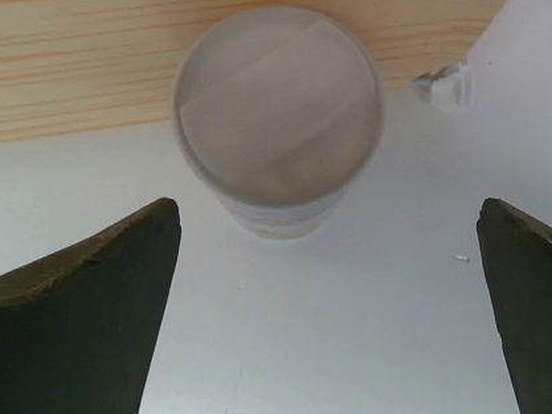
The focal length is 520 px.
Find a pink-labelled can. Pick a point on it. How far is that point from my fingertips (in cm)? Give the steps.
Where the fingertips would meet: pixel (328, 211), depth ≈ 14.9 cm
Pink-labelled can: pixel (279, 94), depth ≈ 16.1 cm
Forward = object depth − fingertip depth = 16.1 − 14.9 = 1.2 cm
Right of the fingertips ≈ -1.5 cm
Down from the fingertips ≈ -3.5 cm
Straight-line distance = √(forward² + right² + down²) = √(1.2² + (-1.5)² + (-3.5)²) = 4.0 cm
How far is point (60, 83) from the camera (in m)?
0.20
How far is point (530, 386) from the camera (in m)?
0.11
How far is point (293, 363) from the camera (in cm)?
25.2
